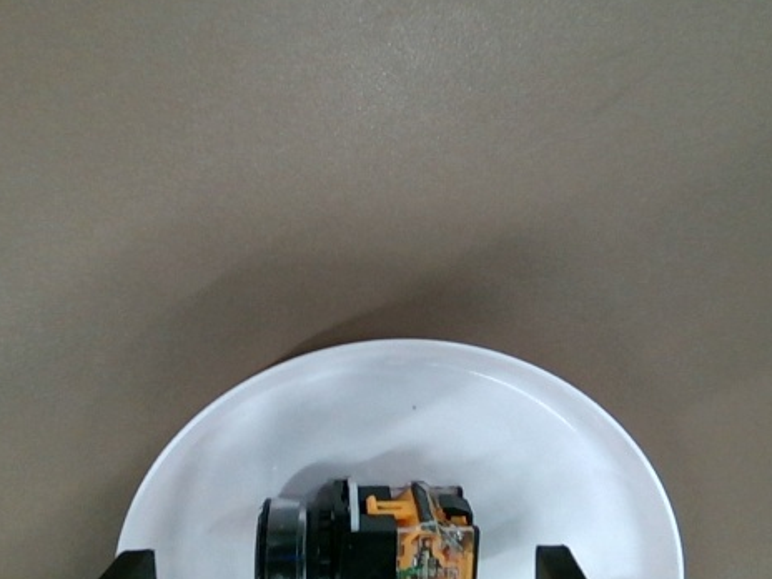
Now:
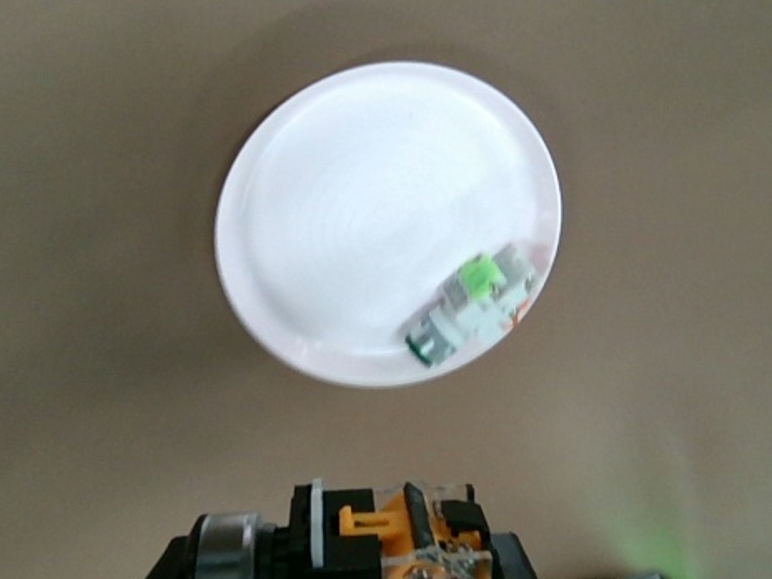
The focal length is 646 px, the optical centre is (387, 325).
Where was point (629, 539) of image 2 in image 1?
out of view
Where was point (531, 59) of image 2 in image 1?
[594, 313]
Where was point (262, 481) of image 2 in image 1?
out of view
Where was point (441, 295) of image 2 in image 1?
out of view
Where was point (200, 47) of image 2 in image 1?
[92, 339]
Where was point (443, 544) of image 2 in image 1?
moved
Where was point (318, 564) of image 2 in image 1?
moved
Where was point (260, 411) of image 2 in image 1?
out of view
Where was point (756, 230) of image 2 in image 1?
out of view
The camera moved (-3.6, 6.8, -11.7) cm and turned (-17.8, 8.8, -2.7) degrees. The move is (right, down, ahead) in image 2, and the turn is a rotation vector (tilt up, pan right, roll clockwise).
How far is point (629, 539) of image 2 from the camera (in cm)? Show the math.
In image 1: out of view, so can't triangulate
Depth ≈ 54.4 cm
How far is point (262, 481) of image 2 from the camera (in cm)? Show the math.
In image 1: out of view, so can't triangulate
Depth ≈ 44.2 cm
